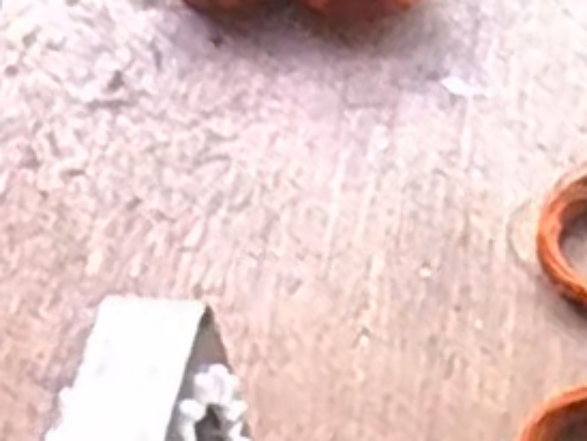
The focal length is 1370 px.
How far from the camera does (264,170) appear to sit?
46.9 centimetres

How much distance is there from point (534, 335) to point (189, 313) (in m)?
0.124

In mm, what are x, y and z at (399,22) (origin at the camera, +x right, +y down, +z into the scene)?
(39, -73, 506)

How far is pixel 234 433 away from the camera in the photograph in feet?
1.200

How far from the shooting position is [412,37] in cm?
50.3

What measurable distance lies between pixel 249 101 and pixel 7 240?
98 millimetres

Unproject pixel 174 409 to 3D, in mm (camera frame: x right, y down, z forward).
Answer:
(-28, 44, 320)

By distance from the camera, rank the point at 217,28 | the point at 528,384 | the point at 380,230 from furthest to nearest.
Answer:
the point at 217,28 → the point at 380,230 → the point at 528,384

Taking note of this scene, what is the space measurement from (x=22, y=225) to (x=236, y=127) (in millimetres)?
81

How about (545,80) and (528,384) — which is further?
(545,80)

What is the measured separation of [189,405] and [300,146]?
0.165 meters

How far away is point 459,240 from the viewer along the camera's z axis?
1.436 ft

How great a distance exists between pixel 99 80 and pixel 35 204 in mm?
62

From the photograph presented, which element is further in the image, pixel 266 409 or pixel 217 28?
pixel 217 28

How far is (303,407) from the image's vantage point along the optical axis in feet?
1.325

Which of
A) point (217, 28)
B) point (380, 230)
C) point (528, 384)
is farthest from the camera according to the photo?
point (217, 28)

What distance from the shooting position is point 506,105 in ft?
1.558

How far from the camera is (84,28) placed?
53.1 centimetres

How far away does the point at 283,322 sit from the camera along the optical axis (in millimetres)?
424

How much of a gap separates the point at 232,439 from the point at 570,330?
4.40 inches

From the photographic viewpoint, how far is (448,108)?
0.478 metres

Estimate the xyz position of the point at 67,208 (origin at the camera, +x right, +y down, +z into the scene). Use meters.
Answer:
(-0.076, -0.004, 0.471)
